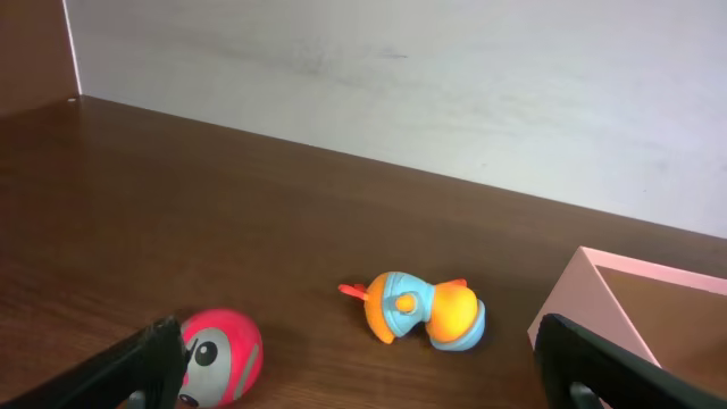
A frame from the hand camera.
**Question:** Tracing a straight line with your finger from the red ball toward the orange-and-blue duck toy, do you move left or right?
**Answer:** right

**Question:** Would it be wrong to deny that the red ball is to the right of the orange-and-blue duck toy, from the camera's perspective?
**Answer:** no

